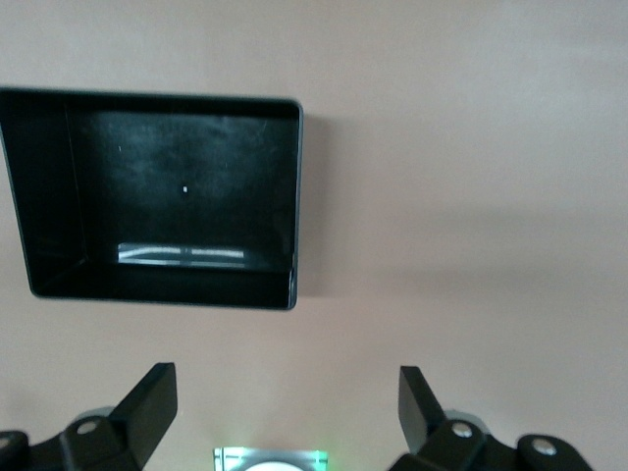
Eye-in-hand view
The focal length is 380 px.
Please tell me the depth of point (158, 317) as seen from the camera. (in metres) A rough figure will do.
0.57 m

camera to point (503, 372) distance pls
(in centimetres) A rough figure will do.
59 cm

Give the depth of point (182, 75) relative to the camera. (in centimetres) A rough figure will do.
47 cm

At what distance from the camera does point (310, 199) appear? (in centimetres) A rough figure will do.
52 cm

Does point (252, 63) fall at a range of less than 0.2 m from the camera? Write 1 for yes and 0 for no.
0

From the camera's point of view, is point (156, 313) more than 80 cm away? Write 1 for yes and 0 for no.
0

